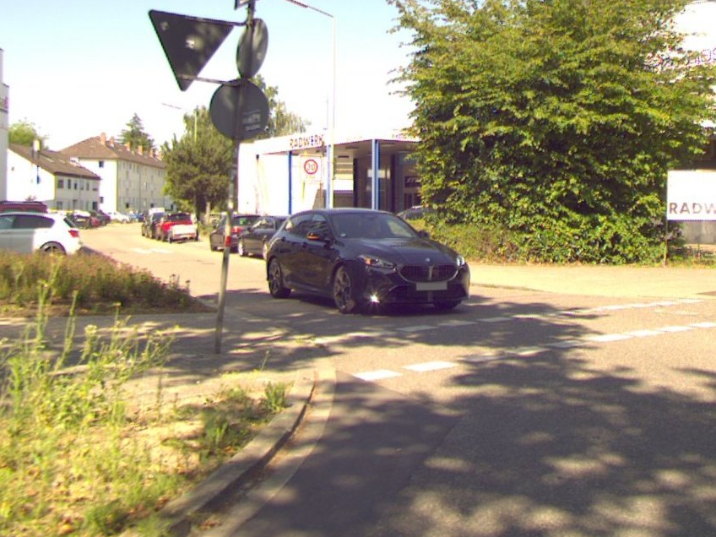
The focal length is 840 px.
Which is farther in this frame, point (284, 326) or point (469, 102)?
point (469, 102)

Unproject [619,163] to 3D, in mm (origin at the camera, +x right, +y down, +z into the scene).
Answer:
(6699, -2586, 21264)

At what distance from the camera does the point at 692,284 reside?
53.6 feet

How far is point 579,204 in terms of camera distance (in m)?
23.4

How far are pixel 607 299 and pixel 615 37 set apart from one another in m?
10.1

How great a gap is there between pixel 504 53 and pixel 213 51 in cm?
1522

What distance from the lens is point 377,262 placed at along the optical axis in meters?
11.2

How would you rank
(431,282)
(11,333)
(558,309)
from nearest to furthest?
(11,333)
(431,282)
(558,309)

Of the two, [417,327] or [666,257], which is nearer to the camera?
[417,327]

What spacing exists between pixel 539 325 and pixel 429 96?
492 inches

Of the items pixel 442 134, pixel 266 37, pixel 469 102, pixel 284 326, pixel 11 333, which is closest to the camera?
pixel 266 37

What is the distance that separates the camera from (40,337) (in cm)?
874

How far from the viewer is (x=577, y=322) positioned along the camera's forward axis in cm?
1030

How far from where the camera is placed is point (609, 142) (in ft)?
70.1

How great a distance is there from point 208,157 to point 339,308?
44.3 meters

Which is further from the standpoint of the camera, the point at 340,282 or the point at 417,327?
the point at 340,282

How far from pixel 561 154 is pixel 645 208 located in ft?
9.18

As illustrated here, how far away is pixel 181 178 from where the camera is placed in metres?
56.3

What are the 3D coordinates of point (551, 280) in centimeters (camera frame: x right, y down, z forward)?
(398, 23, 1723)

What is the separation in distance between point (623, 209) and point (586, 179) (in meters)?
1.37

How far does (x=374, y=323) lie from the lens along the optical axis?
1015 cm

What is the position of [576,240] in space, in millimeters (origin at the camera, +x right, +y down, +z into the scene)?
(5708, -712, 21905)

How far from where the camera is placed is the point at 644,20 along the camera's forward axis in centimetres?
2406
